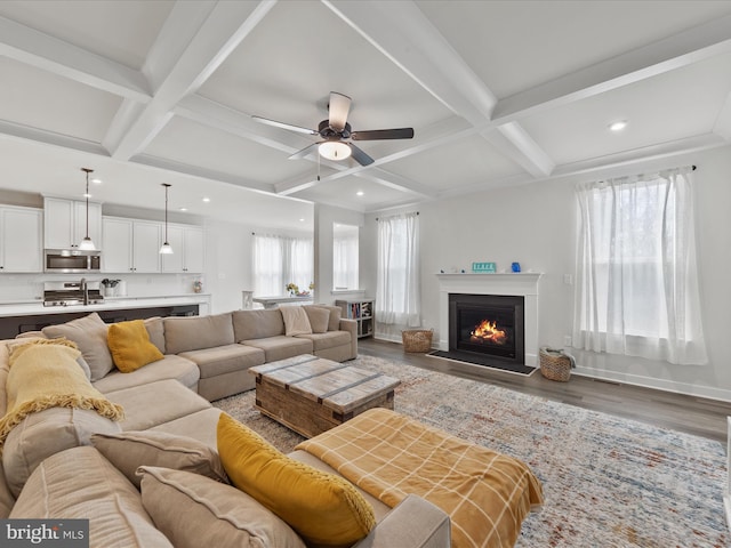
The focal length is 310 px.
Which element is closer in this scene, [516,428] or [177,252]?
[516,428]

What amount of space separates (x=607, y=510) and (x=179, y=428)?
7.91ft

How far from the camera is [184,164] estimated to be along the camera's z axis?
3936 millimetres

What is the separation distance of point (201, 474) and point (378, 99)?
8.48 feet

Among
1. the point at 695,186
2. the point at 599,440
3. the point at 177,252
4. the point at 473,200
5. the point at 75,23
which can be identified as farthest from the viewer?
the point at 177,252

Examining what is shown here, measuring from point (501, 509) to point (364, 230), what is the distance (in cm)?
565

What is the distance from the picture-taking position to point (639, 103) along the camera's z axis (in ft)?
8.36

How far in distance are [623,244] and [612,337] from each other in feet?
3.61

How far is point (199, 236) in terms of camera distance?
716cm

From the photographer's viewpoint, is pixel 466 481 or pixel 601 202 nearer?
pixel 466 481

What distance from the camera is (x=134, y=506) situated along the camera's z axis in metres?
0.74

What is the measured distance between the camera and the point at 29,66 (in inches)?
83.1

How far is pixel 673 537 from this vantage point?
5.15 feet

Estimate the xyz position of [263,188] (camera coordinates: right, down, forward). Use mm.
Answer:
(-1576, -1312, 4824)

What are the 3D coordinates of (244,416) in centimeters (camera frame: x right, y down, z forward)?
(-108, 128, 281)

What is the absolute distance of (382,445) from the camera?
1.54 meters

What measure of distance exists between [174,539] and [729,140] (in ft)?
16.5

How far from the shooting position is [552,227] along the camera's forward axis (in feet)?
13.9

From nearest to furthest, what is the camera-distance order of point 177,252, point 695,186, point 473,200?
point 695,186 < point 473,200 < point 177,252

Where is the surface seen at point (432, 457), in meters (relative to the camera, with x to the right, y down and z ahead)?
(0.31, 0.85, 1.46)

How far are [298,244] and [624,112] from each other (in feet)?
25.5

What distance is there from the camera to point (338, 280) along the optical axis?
8.77 meters

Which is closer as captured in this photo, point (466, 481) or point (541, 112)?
point (466, 481)
